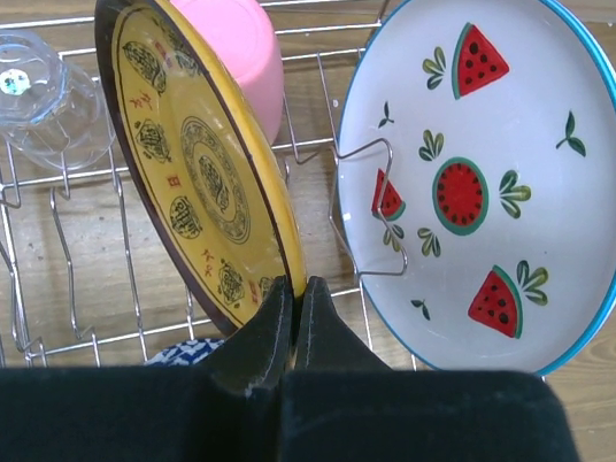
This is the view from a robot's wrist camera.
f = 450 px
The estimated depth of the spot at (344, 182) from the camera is 32.7 centimetres.
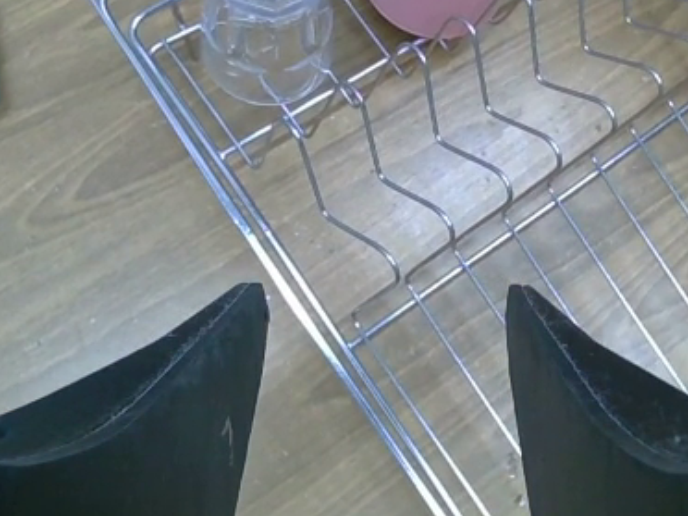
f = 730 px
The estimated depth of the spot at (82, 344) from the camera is 35.5 centimetres.
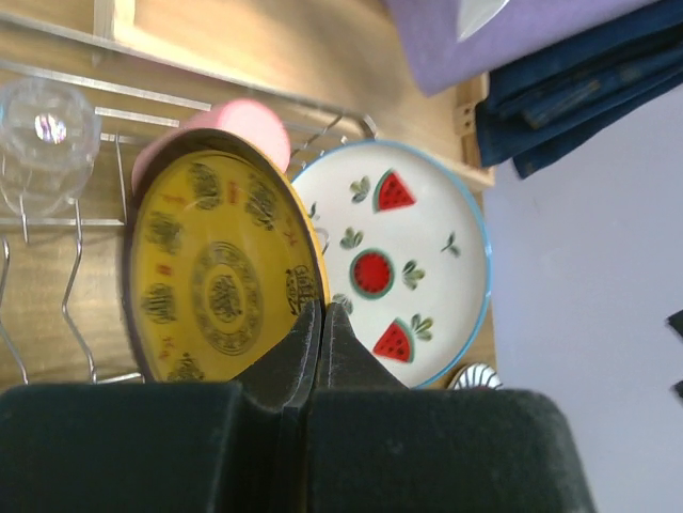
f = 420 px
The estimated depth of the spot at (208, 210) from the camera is 20.2 centimetres.
